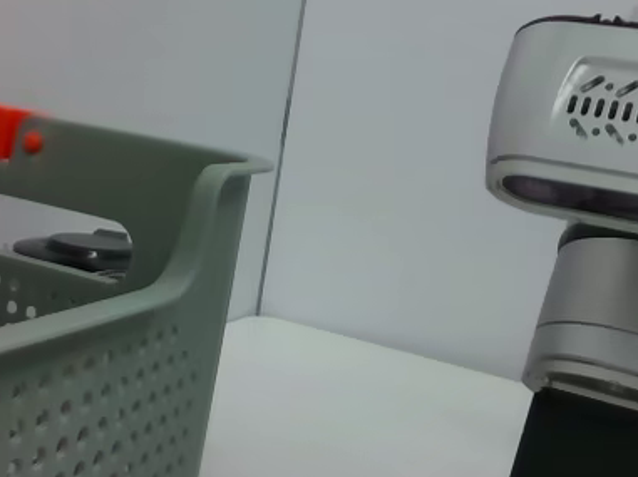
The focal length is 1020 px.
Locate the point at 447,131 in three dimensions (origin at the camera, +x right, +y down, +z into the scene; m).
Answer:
(0.109, -0.091, 0.870)

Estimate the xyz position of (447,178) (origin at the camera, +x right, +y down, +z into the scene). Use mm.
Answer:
(109, -51, 874)

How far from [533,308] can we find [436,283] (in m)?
0.083

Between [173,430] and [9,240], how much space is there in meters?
0.315

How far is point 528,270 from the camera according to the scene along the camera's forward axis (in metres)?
0.859

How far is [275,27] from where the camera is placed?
865 millimetres

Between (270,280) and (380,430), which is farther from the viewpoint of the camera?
(270,280)

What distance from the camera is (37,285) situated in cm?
43.1

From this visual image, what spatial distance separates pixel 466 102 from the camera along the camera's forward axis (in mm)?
862

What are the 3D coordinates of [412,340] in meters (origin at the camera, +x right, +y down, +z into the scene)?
(0.082, 0.090, 0.898)

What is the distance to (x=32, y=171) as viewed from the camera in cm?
42.7

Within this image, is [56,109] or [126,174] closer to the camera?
[126,174]

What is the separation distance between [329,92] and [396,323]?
0.212 metres

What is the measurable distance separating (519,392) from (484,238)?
0.135 m

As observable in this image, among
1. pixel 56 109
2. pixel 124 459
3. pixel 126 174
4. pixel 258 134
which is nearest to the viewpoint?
pixel 124 459

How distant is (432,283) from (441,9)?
232 mm

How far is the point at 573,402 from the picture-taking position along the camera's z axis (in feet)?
1.016

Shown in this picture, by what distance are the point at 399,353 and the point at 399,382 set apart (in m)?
0.087

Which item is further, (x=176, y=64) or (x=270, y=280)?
(x=270, y=280)

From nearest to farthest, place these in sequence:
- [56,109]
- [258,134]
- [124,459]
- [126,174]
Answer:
[124,459] < [126,174] < [56,109] < [258,134]

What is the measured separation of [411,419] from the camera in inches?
27.82

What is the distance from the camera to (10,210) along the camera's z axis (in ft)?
2.001

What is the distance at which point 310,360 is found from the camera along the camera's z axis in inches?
31.80
